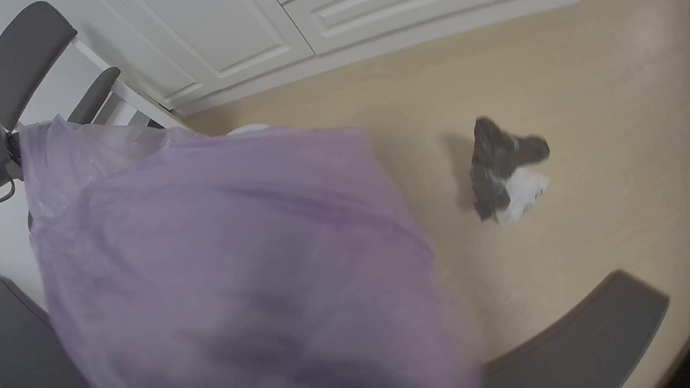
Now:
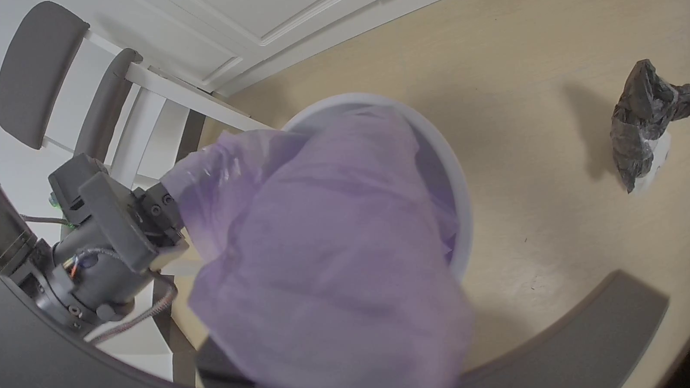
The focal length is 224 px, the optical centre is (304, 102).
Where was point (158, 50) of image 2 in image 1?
[130, 65]
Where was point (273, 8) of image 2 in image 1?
[232, 49]
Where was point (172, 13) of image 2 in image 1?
[149, 37]
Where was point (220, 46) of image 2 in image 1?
[185, 72]
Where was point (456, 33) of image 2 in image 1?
[371, 88]
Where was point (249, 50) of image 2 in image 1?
[209, 79]
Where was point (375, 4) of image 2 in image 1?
[313, 58]
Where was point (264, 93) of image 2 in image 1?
[217, 118]
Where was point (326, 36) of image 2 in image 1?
[273, 77]
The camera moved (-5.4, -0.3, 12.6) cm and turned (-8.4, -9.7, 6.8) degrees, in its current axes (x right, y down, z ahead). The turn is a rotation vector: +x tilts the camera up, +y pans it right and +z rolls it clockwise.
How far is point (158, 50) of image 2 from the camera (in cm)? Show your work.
Match in image 1: (130, 65)
Lens distortion: too large to triangulate
Depth by eye: about 70.0 cm
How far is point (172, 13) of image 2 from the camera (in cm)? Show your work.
Match in image 1: (149, 37)
Lens distortion: too large to triangulate
Depth by eye: about 53.9 cm
